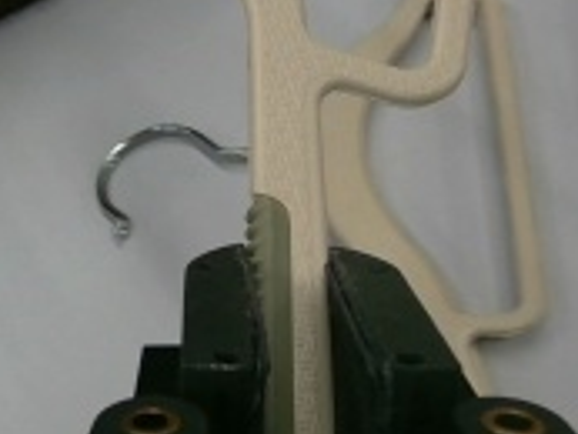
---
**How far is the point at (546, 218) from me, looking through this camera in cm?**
24.4 cm.

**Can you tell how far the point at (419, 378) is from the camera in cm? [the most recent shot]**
6.9 cm.

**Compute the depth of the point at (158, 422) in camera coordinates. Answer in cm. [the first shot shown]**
6.6 cm.

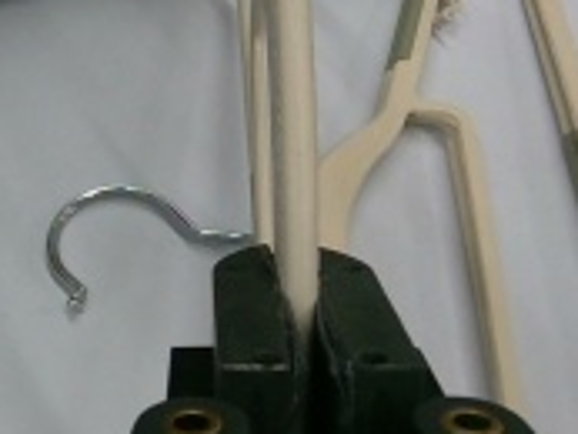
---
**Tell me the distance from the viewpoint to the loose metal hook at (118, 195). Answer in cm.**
25.8 cm.

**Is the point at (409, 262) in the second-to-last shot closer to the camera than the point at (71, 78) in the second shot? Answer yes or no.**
Yes.

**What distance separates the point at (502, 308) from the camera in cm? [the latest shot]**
25.5 cm.

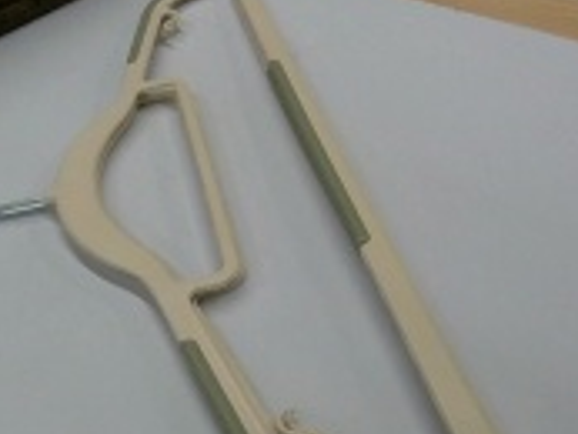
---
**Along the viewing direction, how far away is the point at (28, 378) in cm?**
25.1 cm.

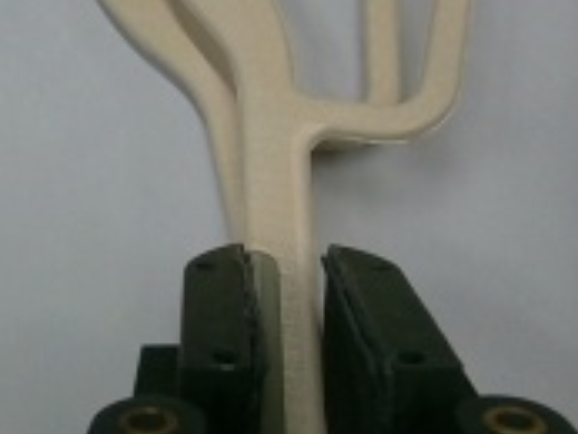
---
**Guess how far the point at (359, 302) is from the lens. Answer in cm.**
8.5 cm.

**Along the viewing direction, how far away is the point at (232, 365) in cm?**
7.5 cm.

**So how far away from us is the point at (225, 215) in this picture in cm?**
11.2 cm.

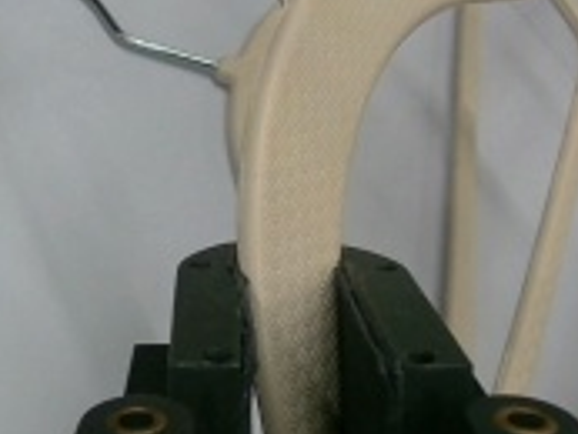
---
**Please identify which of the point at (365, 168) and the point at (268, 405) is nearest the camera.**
The point at (268, 405).

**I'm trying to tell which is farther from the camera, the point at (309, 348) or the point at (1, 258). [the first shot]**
The point at (1, 258).

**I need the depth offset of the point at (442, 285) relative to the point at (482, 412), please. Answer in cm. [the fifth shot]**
11.5 cm.

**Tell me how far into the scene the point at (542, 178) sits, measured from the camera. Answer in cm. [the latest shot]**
21.6 cm.

